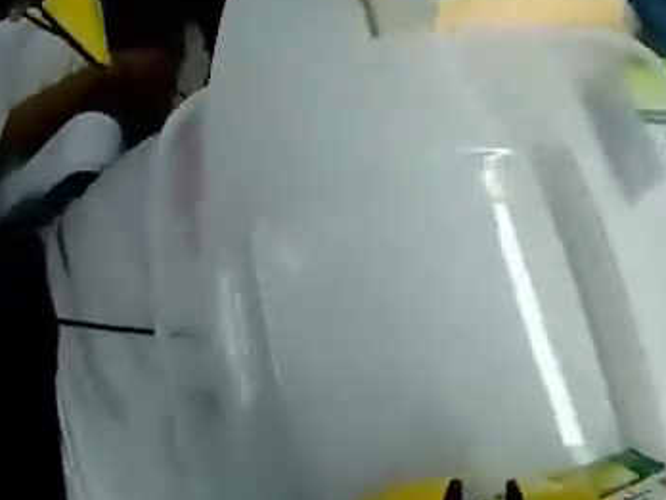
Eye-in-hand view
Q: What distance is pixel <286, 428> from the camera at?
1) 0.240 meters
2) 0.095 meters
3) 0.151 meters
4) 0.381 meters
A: 3
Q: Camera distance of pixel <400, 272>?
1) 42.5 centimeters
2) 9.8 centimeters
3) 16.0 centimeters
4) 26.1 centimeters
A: 3
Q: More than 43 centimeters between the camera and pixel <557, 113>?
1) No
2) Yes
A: 1
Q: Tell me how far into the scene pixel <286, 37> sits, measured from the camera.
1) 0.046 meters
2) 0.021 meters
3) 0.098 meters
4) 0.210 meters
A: 4
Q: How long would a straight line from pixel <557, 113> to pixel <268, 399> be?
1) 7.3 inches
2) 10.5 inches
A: 1
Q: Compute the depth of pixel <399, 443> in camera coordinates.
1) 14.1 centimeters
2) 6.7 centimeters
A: 1
